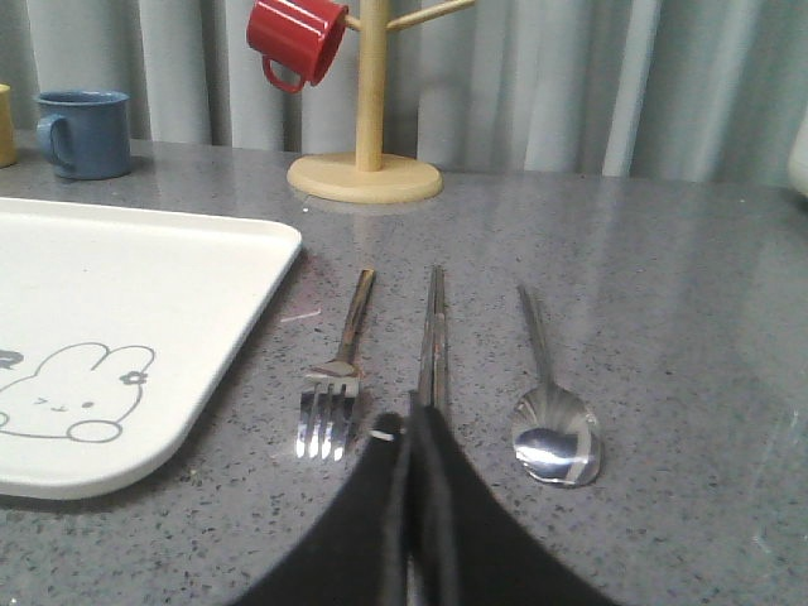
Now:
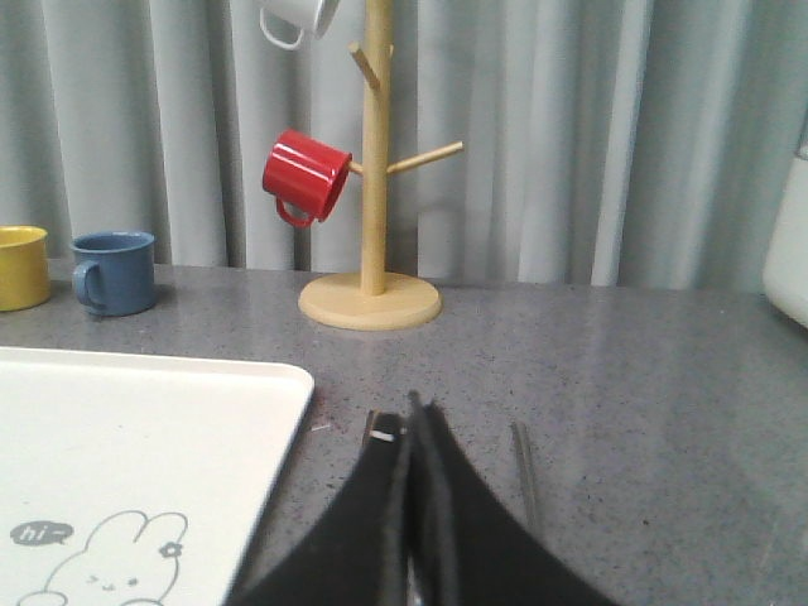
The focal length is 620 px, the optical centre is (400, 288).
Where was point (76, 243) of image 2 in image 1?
[41, 96]
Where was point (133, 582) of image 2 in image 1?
[88, 405]
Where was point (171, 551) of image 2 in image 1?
[134, 379]
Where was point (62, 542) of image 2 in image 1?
[9, 367]
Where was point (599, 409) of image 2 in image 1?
[612, 277]
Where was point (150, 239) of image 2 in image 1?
[123, 97]
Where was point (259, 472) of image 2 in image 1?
[238, 315]
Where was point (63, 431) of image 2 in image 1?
[20, 271]
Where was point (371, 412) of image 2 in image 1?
[364, 271]
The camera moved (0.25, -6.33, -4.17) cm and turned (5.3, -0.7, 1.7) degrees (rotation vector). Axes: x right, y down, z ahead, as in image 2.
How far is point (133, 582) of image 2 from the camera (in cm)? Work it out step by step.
Same point in image 1: (88, 405)
Lens distortion: small
Without the rotation = (88, 405) rotated by (-5.3, 0.7, -1.7) degrees = (95, 474)
Parallax in y = 474 - 582 = -108 px
Pixels from centre = 474 - 288 = 186 px
Depth = (focal length × move down - pixels from centre × move ahead) / parallax = (620 × (-6.33) - 186 × (-4.17)) / (-108) = (-3924.6 - (-775.62)) / (-108) = -3148.98 / (-108) = 29.2 cm
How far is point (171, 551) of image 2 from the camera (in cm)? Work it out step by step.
Same point in image 1: (134, 379)
Lens distortion: small
Without the rotation = (134, 379) rotated by (-5.3, 0.7, -1.7) degrees = (142, 446)
Parallax in y = 446 - 551 = -105 px
Pixels from centre = 446 - 288 = 158 px
Depth = (focal length × move down - pixels from centre × move ahead) / parallax = (620 × (-6.33) - 158 × (-4.17)) / (-105) = (-3924.6 - (-658.86)) / (-105) = -3265.74 / (-105) = 31.1 cm
